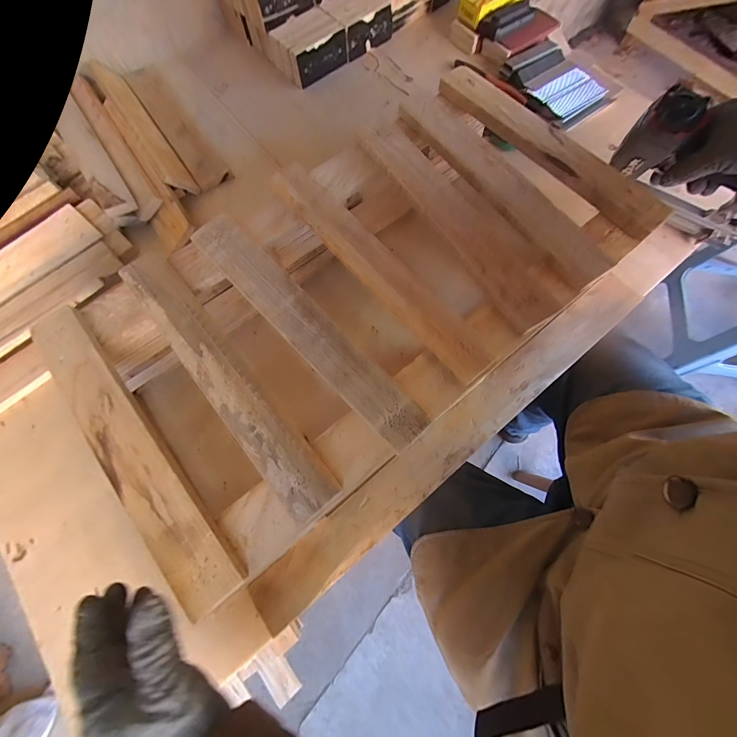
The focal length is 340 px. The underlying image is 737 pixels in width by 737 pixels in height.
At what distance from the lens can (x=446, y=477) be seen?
416 mm

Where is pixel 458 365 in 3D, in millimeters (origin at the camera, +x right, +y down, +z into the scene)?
(92, -3, 342)

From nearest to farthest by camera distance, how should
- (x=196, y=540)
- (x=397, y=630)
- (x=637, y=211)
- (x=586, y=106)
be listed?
1. (x=196, y=540)
2. (x=637, y=211)
3. (x=586, y=106)
4. (x=397, y=630)

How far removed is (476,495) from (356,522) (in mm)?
197

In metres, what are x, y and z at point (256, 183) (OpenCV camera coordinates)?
(-0.197, -0.325, 0.592)

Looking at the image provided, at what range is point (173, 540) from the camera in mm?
289

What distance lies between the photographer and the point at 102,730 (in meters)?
0.227

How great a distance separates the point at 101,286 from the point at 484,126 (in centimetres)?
61.0

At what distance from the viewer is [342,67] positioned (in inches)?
26.47

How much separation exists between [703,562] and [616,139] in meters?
0.710

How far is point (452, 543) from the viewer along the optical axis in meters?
0.443

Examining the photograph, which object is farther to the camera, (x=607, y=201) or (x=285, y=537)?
(x=607, y=201)

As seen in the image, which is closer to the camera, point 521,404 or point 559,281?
point 559,281

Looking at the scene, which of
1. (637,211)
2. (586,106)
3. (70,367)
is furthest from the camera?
(586,106)

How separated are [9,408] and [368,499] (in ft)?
1.704

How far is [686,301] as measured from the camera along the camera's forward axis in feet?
3.646

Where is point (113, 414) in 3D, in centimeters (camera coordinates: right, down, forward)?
(-24.8, 4.4, 32.8)

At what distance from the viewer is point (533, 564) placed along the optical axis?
0.374 metres

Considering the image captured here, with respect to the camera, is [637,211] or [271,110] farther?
[271,110]

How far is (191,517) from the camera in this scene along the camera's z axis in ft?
0.967

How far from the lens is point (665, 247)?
0.539 metres

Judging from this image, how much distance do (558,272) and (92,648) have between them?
0.558m

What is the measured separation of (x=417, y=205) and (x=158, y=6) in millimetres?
700
